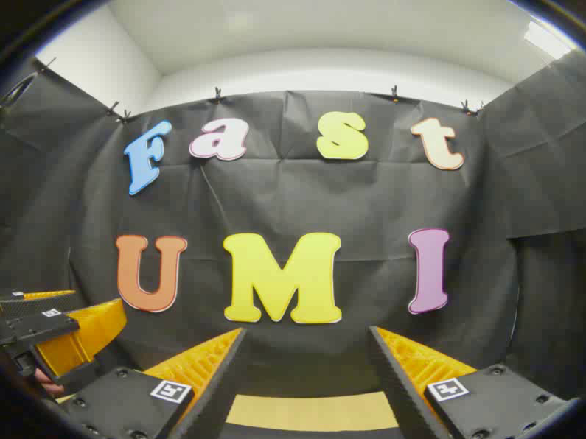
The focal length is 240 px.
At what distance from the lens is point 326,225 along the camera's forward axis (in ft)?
2.315

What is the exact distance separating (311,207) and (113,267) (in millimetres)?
727

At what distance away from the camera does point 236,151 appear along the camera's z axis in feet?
2.554

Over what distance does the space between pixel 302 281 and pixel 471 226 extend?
677mm

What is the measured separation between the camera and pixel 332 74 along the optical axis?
4.336 feet

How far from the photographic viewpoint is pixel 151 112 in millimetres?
838

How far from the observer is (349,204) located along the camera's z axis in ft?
2.428

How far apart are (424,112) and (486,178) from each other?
19.16 inches

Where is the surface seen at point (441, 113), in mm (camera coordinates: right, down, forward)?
(776, -667, 959)

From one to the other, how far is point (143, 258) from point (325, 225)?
597 millimetres

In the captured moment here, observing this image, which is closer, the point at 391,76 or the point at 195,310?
the point at 195,310

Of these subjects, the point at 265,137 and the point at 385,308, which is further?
the point at 265,137

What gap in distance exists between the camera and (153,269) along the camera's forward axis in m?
0.635

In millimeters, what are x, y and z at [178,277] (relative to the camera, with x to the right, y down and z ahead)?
(-345, 190, 631)

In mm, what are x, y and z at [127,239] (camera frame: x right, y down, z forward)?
(-565, 66, 661)

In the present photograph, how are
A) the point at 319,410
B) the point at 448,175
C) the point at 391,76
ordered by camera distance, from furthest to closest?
the point at 391,76
the point at 448,175
the point at 319,410

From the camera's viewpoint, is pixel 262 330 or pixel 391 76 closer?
pixel 262 330

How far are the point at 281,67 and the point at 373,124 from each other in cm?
94.6

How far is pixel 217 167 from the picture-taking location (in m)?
0.754

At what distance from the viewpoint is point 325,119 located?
87.5 centimetres

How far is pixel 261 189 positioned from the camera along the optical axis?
2.433 ft

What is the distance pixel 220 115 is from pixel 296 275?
76.7cm

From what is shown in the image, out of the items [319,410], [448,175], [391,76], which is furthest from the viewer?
[391,76]
